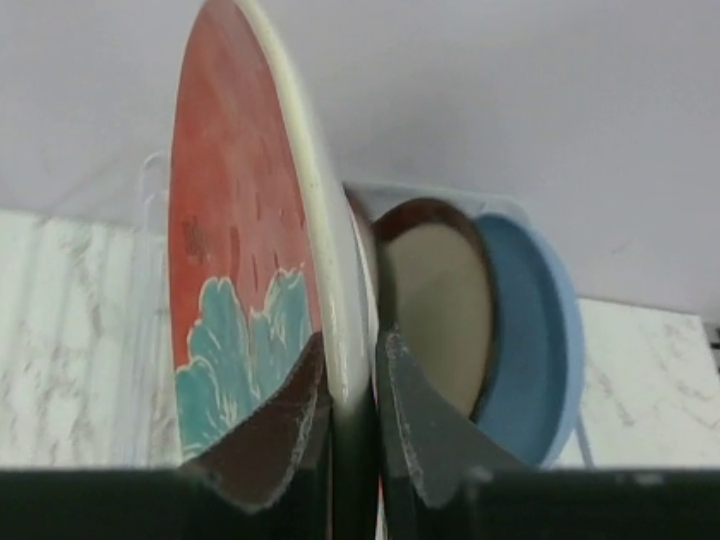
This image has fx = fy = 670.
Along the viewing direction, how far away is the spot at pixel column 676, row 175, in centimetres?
~52.8 cm
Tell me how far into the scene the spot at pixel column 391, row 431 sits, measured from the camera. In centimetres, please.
~9.2 cm
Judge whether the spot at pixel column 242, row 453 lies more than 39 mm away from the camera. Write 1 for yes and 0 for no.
1
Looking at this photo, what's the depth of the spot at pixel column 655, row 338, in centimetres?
~68.0 cm
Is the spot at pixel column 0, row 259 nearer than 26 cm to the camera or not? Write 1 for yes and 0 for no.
0
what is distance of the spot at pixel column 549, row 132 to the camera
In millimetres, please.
~485 mm
